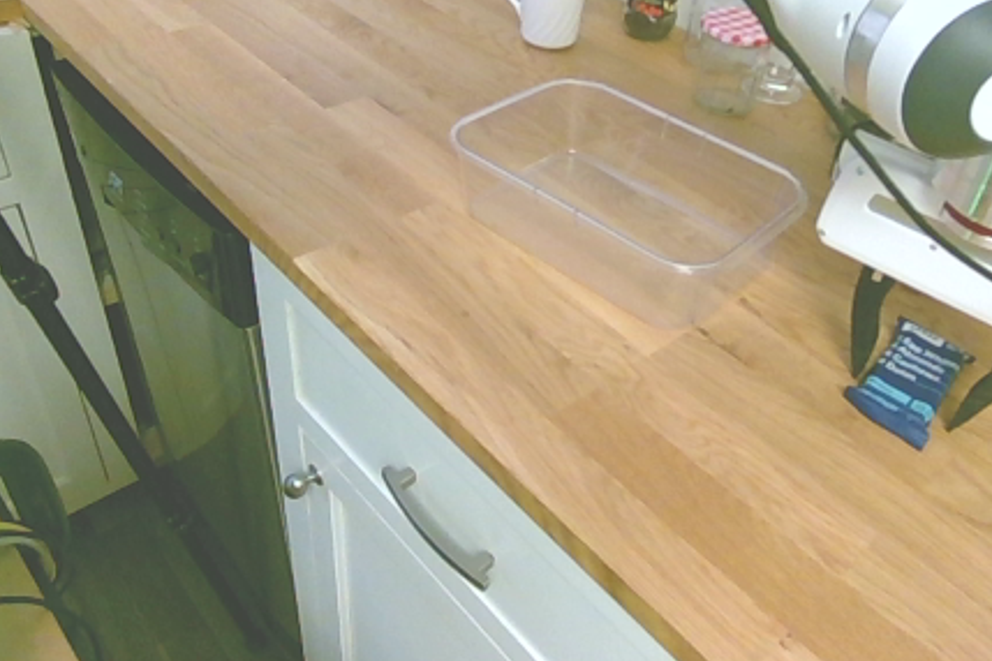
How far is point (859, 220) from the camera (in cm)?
59.4
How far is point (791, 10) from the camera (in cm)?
48.9
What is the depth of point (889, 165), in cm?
56.5
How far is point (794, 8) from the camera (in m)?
0.487
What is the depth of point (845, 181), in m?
0.589
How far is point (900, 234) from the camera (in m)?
0.578
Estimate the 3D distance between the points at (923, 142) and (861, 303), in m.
0.215
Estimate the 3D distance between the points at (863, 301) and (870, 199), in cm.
7.9
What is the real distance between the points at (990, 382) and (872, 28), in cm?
27.5
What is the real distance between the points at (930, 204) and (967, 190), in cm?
4.4
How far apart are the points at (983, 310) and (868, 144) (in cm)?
12.6
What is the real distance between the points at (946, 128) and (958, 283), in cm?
17.7
